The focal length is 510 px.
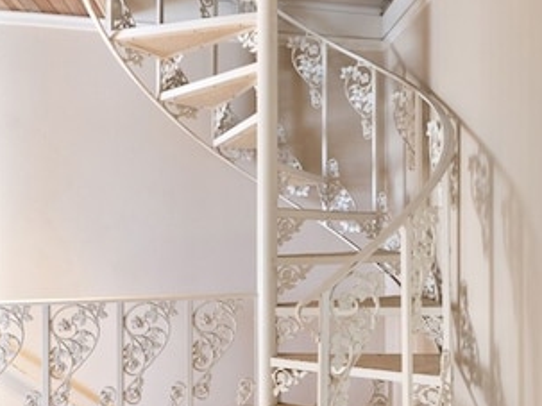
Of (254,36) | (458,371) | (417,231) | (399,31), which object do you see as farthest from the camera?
(399,31)

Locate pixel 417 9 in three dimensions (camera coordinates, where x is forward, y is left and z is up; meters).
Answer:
(2.82, -0.82, 1.05)

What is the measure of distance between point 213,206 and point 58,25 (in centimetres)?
141

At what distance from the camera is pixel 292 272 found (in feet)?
7.74

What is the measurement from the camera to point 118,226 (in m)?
3.32

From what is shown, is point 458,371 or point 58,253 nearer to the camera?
point 458,371

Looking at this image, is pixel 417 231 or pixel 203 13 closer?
pixel 417 231

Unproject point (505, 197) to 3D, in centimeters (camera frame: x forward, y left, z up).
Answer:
(181, -88, 2)

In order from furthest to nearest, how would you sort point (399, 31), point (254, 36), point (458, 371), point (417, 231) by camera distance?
1. point (399, 31)
2. point (254, 36)
3. point (458, 371)
4. point (417, 231)

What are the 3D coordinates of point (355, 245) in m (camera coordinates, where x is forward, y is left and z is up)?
(3.04, -0.52, -0.27)

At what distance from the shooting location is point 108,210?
332 centimetres

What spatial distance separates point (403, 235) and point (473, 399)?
916 millimetres

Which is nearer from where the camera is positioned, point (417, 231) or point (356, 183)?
point (417, 231)

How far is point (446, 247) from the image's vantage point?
1.84 metres

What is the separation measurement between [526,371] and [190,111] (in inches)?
87.2

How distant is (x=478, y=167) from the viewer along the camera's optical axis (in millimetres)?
2028

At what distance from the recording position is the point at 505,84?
1853 mm

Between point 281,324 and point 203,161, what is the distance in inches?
56.6

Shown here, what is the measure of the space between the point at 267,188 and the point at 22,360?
6.16 ft

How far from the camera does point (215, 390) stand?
3196 millimetres

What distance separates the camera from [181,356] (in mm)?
3222

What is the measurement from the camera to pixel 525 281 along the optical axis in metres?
1.65

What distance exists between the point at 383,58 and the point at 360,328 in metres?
2.33
